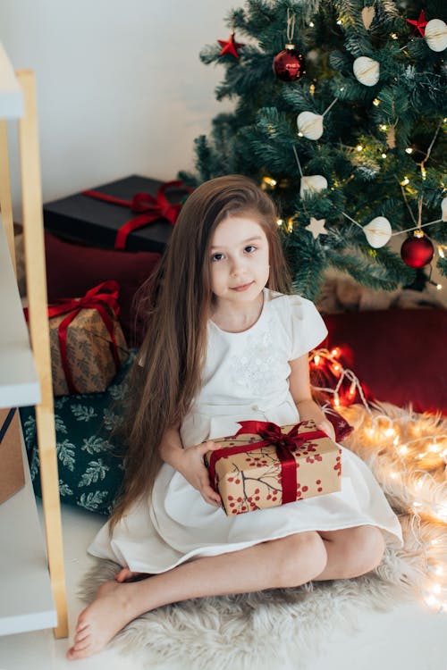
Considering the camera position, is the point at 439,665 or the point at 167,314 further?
the point at 167,314

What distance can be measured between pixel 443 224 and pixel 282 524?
676 millimetres

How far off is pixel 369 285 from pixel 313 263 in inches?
5.4

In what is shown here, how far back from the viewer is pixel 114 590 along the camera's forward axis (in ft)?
3.80

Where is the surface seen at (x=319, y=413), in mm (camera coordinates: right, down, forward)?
(169, 138, 1351)

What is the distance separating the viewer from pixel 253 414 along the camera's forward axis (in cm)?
130

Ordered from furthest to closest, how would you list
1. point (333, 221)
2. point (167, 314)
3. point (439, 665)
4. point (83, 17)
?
point (83, 17) → point (333, 221) → point (167, 314) → point (439, 665)

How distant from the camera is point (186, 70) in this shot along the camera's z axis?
198 cm

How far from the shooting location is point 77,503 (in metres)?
1.34

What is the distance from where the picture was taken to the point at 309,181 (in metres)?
1.42

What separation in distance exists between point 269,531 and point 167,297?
0.41 m

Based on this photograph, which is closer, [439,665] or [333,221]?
[439,665]

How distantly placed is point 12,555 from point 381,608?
0.56 meters

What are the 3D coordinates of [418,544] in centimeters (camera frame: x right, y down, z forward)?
(33, 35, 129)

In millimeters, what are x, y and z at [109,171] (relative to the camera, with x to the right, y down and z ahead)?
(-312, -446, 2096)

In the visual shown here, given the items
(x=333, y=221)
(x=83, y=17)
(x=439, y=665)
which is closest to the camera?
(x=439, y=665)

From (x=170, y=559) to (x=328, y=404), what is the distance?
49 centimetres

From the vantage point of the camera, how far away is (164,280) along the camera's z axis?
1305mm

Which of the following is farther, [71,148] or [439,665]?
[71,148]

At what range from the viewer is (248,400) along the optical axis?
1.31 metres

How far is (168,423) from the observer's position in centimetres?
130

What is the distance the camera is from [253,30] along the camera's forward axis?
152 centimetres

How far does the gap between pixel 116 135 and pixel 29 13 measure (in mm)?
367
